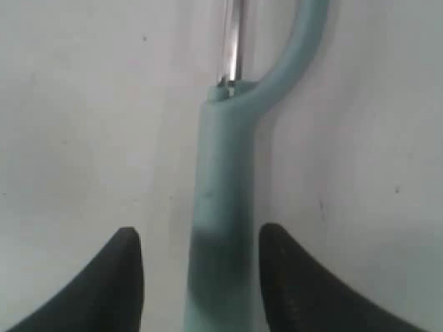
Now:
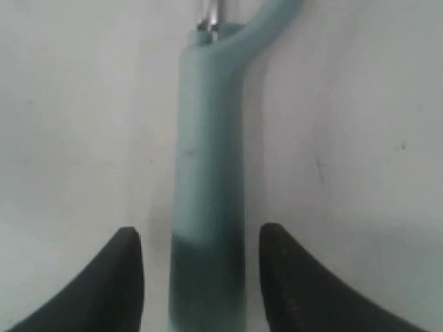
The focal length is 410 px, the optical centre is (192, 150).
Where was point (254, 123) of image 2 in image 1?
[264, 166]
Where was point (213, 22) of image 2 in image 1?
[230, 79]
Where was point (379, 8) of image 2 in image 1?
[375, 71]
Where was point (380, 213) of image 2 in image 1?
[375, 250]
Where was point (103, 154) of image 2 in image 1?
[129, 189]
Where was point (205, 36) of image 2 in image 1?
[223, 92]
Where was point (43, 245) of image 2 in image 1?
[70, 269]
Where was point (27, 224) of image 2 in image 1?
[57, 249]
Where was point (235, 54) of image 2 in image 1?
[249, 108]
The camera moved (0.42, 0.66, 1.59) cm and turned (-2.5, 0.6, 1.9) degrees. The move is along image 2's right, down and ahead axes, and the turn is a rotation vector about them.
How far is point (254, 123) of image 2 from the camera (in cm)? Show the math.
In image 1: (264, 166)
Lens distortion: small
With the camera's turn undone = (264, 166) rotated by (2.5, -0.6, -1.9) degrees = (260, 146)
Disparity in y = 146 - 123 = 23 px
Pixels from centre = 146 - 150 = -4 px
Depth = (focal length * move down - pixels from centre * move ahead) / disparity = (410 * 0.66 - (-4) * 1.59) / 23 = (270.6 - (-6.36)) / 23 = 276.96 / 23 = 12.0 cm
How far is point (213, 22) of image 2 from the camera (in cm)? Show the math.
In image 1: (230, 79)
Lens distortion: small
With the camera's turn undone = (230, 79) rotated by (2.5, -0.6, -1.9) degrees = (223, 59)
Disparity in y = 59 - 22 = 37 px
Pixels from centre = 59 - 150 = -91 px
Depth = (focal length * move down - pixels from centre * move ahead) / disparity = (410 * 0.66 - (-91) * 1.59) / 37 = (270.6 - (-144.69)) / 37 = 415.29 / 37 = 11.2 cm
